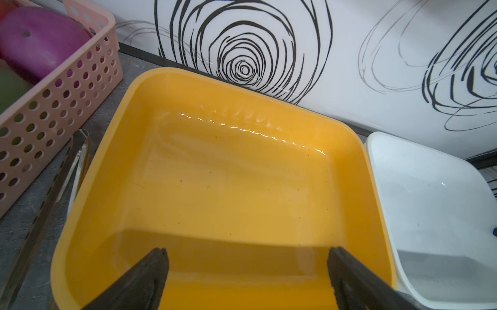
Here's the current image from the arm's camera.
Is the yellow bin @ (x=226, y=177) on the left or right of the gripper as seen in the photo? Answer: left
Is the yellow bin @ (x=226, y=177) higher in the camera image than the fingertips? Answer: yes
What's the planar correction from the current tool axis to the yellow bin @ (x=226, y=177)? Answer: 1.2 in to the left and 2.2 in down
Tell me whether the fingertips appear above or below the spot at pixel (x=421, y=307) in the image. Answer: above
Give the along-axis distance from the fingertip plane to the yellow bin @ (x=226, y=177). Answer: 6.3 in
